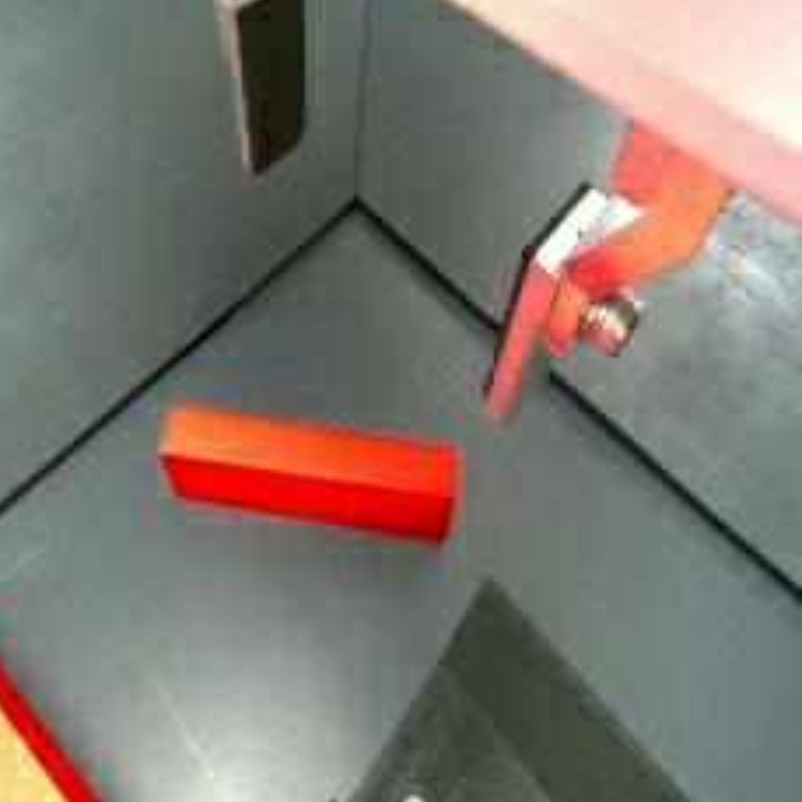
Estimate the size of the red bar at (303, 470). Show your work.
True size ~ 14.6 cm
Edges: (164, 447), (454, 495)
Size in the image = sqrt((454 - 164)**2 + (495 - 447)**2) = 294 px
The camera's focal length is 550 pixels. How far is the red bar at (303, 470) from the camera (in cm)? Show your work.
Depth = focal length * true size / size in the image = 550 * 14.6 / 294 = 27.3 cm
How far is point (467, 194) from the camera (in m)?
0.364
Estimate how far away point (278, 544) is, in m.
0.294
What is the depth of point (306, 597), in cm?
28.1
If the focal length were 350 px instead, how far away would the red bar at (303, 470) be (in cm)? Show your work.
Depth = focal length * true size / size in the image = 350 * 14.6 / 294 = 17.4 cm
